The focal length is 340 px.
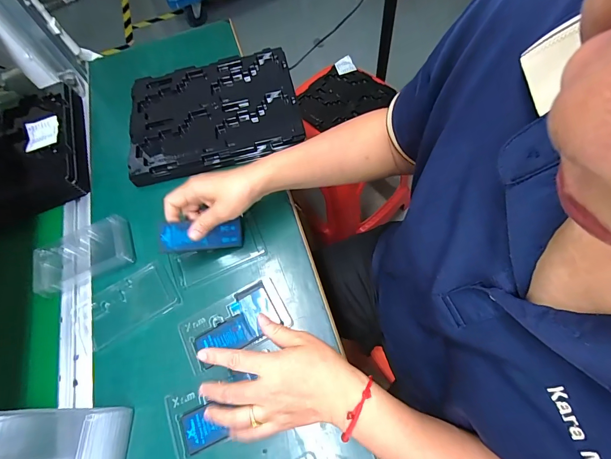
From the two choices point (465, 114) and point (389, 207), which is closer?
point (465, 114)

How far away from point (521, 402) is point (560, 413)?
0.073 feet

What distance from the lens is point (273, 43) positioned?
1.984 metres

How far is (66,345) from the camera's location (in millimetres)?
434

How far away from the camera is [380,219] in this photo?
1.089 m

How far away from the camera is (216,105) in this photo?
553 millimetres

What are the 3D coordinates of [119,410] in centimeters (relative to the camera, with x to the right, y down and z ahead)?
(-19.9, 19.4, 36.3)

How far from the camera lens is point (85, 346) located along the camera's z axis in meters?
0.427

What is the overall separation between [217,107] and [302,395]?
449 mm

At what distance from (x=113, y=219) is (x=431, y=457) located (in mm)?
480

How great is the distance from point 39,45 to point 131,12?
1.825 m

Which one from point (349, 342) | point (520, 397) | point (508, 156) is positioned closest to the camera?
point (508, 156)

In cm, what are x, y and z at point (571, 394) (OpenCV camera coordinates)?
(15.1, 9.4, 19.2)

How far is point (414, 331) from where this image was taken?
1.162 ft

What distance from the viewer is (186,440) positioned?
362 millimetres

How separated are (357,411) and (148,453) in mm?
239

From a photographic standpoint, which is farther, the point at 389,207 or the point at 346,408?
the point at 389,207

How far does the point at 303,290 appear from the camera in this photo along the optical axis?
17.02 inches

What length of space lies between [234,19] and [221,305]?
6.499 ft

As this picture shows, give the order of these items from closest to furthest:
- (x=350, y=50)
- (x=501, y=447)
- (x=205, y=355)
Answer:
(x=501, y=447)
(x=205, y=355)
(x=350, y=50)

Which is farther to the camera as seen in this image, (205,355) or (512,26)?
(205,355)

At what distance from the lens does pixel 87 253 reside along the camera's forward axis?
19.12 inches

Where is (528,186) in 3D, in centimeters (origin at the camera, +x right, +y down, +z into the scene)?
(12.3, -2.4, 18.7)
